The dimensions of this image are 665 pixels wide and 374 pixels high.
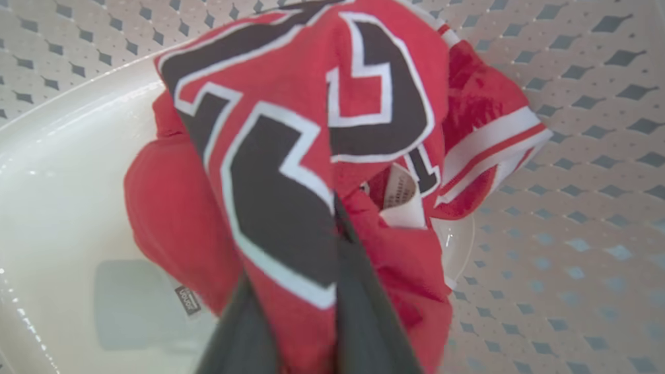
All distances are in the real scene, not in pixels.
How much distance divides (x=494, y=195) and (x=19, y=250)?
9.26 inches

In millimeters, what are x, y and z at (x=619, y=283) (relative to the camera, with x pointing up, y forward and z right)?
(-38, 126, 111)

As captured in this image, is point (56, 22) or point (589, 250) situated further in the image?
point (589, 250)

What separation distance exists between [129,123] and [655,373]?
0.231 metres

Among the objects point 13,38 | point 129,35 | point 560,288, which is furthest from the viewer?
point 560,288

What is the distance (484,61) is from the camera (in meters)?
0.145

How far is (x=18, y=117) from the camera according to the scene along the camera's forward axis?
5.00 inches

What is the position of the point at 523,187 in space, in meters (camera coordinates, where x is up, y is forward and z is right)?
(0.000, 0.157, 0.092)

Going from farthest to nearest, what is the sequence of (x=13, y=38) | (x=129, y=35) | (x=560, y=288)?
(x=560, y=288), (x=129, y=35), (x=13, y=38)

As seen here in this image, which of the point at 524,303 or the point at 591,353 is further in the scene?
the point at 524,303

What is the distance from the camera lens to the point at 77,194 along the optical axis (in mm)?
148

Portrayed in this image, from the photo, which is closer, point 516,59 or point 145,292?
point 516,59

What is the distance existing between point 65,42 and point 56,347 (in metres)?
0.139

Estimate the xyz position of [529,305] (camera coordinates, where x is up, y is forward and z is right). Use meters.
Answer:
(-0.055, 0.152, 0.091)

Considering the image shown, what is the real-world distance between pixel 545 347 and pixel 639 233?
2.30 inches

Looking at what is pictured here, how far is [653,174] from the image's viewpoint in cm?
11.2

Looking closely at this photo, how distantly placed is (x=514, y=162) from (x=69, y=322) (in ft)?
0.727

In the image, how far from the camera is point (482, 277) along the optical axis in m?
0.175

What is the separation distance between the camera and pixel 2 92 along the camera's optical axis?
113mm

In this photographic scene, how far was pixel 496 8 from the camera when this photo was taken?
0.128 m

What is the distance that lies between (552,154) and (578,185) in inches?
0.63

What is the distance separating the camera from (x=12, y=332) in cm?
13.5

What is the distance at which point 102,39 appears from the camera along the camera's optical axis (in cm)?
11.6
